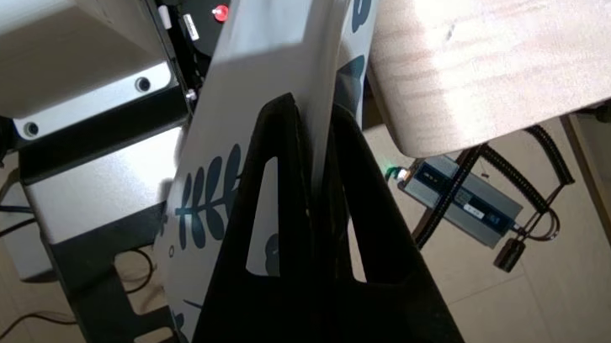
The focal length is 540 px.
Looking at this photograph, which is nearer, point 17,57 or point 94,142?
point 17,57

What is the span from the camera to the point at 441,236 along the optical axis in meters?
1.207

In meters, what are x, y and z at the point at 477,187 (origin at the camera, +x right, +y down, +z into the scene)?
(0.350, 0.028, 1.169)

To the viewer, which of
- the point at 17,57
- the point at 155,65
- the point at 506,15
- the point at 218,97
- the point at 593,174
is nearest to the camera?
the point at 218,97

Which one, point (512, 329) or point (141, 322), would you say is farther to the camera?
point (512, 329)

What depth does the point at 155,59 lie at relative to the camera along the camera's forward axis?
0.402 meters

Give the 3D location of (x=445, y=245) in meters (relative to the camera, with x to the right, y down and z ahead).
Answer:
(0.293, 0.152, 1.210)

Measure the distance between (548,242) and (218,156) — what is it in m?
1.186

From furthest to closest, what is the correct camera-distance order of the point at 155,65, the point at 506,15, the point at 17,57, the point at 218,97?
1. the point at 155,65
2. the point at 506,15
3. the point at 17,57
4. the point at 218,97

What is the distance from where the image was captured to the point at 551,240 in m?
1.208

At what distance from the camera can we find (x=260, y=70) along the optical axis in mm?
146

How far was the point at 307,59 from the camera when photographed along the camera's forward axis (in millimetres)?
132

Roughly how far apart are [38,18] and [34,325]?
1227 mm

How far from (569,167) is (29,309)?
1.221 m

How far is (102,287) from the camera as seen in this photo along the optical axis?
1.449ft

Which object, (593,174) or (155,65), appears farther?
(593,174)

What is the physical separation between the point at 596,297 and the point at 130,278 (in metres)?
1.100

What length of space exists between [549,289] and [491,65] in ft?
3.363

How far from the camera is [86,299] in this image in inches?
17.36

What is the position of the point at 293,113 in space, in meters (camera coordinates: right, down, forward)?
(-0.003, -0.013, 0.119)

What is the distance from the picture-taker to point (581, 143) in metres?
1.142

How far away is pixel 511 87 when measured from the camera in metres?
0.338
